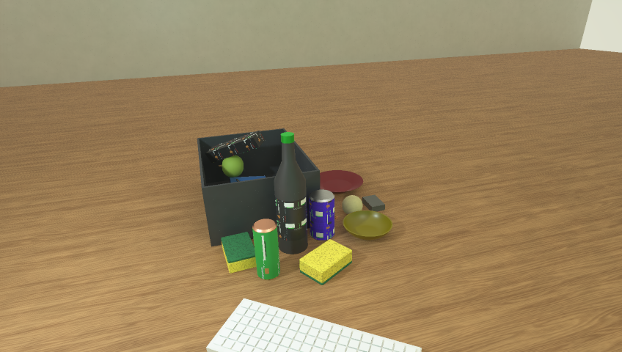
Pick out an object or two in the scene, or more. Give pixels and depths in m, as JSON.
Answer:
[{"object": "bowl", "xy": [367, 224], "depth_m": 1.027}, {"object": "ball", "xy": [351, 204], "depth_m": 1.046}, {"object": "can", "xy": [321, 215], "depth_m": 0.930}, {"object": "box", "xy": [235, 147], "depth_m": 1.117}]

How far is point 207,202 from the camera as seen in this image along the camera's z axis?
90.5 centimetres

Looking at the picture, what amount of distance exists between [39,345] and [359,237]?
0.696 meters

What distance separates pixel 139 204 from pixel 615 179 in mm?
1591

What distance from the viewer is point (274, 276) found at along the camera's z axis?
0.830 metres

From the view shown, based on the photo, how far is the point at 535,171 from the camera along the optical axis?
4.359ft

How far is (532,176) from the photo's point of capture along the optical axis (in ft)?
4.251

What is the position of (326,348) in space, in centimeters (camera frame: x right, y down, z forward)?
(2.7, 30.1, 64.2)

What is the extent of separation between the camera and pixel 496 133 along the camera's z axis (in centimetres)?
172.6

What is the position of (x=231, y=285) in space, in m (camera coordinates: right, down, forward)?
(-0.177, 0.244, 0.820)

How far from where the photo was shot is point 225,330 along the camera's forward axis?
2.244ft

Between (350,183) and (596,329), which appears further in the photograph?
(350,183)

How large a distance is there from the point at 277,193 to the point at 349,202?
268mm

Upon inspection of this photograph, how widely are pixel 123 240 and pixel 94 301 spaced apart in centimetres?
23.2

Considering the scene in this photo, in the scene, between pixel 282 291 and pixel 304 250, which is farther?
pixel 304 250

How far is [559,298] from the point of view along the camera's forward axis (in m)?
0.759

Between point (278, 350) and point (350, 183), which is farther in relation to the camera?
point (350, 183)

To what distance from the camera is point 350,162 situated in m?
1.452
